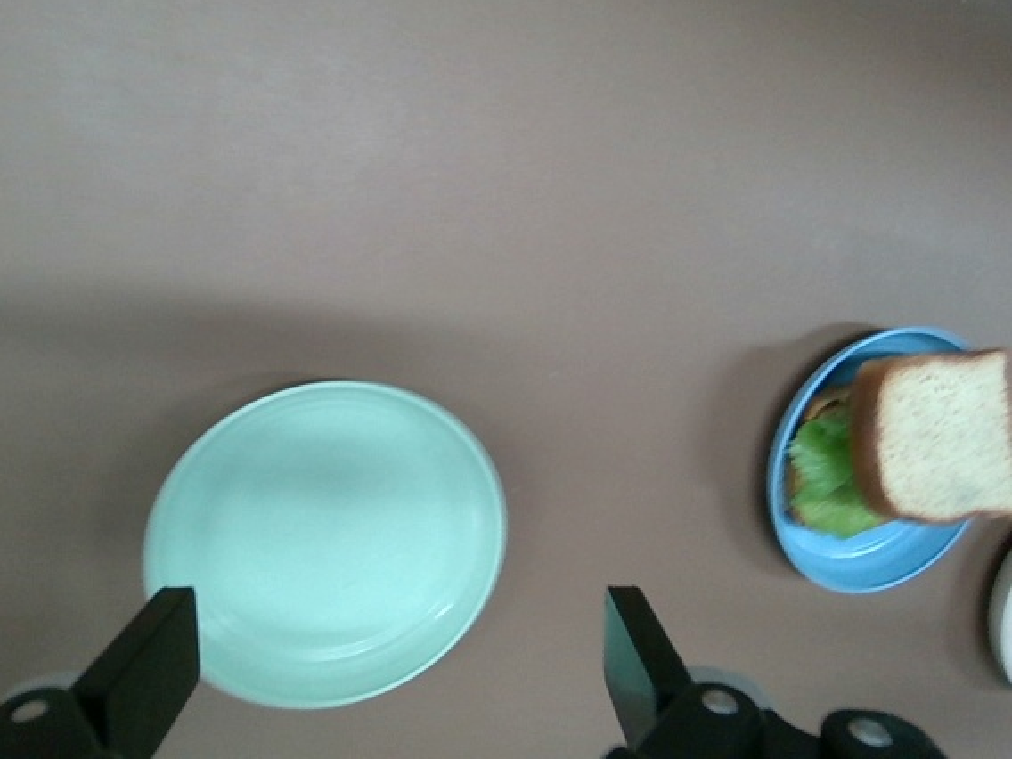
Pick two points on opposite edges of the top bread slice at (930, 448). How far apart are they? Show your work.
Real size ≈ 10.5 cm
Opposite edges: (930, 355), (930, 522)
Size in the image = 522 − 355 = 167 px
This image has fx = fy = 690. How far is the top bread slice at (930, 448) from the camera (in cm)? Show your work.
Depth = focal length × real size / size in the image = 690 × 10.5 / 167 = 43.4 cm
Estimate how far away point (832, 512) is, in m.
0.473
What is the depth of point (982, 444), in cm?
44.4
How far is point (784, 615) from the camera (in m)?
0.525
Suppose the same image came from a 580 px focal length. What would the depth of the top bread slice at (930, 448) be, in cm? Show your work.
Depth = focal length × real size / size in the image = 580 × 10.5 / 167 = 36.5 cm
